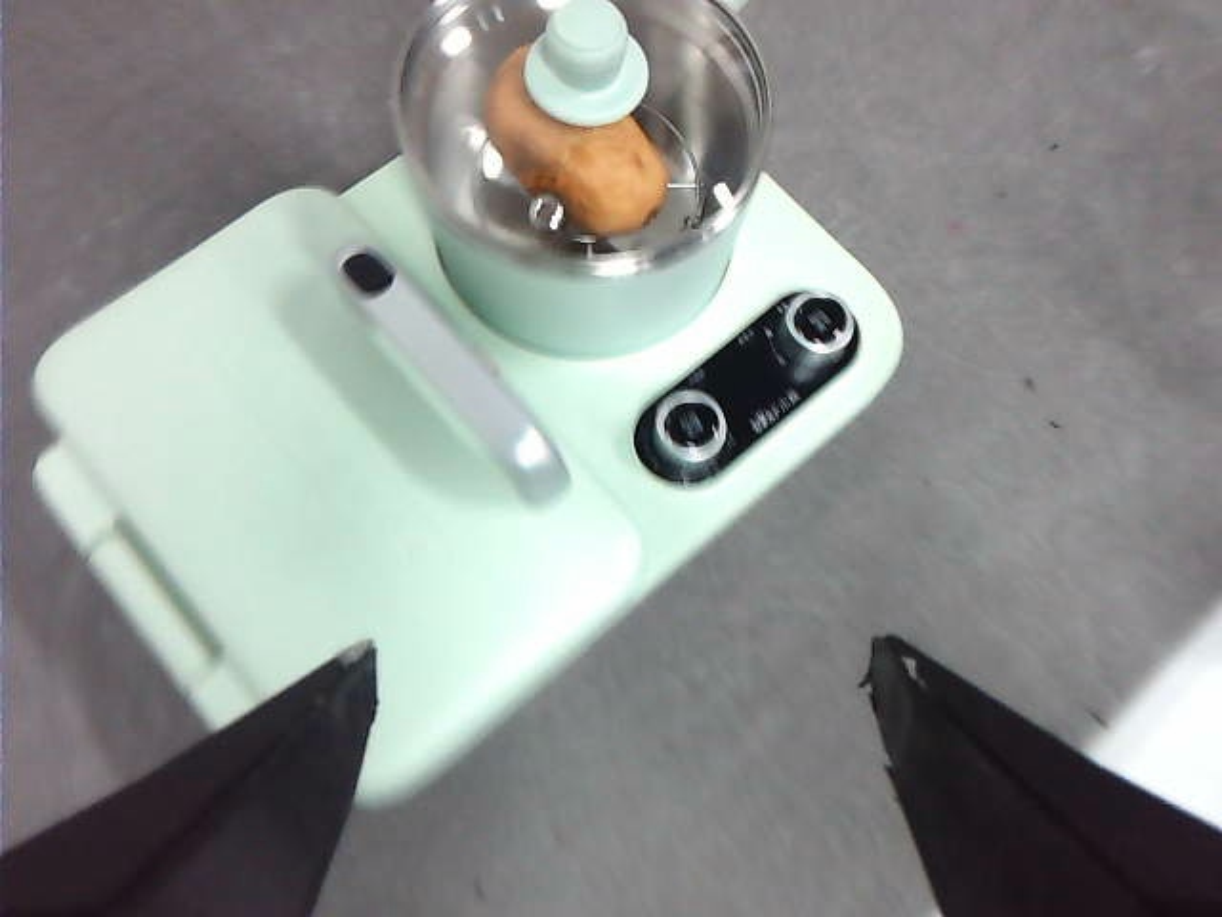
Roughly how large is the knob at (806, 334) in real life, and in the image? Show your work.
Real size: about 3.8 cm
Endpoints: (779, 348), (851, 312)
Size in the image = sqrt((851 - 779)^2 + (348 - 312)^2) = 80 px
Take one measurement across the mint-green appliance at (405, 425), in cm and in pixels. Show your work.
Real size: about 33.0 cm
Endpoints: (147, 641), (729, 155)
Size in the image = sqrt((729 - 147)^2 + (641 - 155)^2) = 758 px
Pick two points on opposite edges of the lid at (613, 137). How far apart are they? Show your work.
Real size: about 15.2 cm
Endpoints: (401, 137), (766, 137)
Size in the image = 766 - 401 = 365 px
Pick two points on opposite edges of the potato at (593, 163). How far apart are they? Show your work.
Real size: about 8.9 cm
Endpoints: (490, 92), (659, 209)
Size in the image = sqrt((659 - 490)^2 + (209 - 92)^2) = 206 px
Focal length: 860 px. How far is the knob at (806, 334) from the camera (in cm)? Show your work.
Depth = focal length * real size / size in the image = 860 * 3.8 / 80 = 40.9 cm
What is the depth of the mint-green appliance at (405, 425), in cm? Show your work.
Depth = focal length * real size / size in the image = 860 * 33.0 / 758 = 37.4 cm
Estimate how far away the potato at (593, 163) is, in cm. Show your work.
Depth = focal length * real size / size in the image = 860 * 8.9 / 206 = 37.2 cm
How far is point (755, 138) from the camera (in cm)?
37.0
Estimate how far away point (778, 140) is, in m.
0.544
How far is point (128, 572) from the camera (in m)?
0.372
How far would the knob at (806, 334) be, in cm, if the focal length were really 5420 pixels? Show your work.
Depth = focal length * real size / size in the image = 5420 * 3.8 / 80 = 257.4 cm
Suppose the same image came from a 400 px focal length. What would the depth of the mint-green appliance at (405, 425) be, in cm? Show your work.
Depth = focal length * real size / size in the image = 400 * 33.0 / 758 = 17.4 cm
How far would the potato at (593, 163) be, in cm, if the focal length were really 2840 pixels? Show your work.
Depth = focal length * real size / size in the image = 2840 * 8.9 / 206 = 122.7 cm
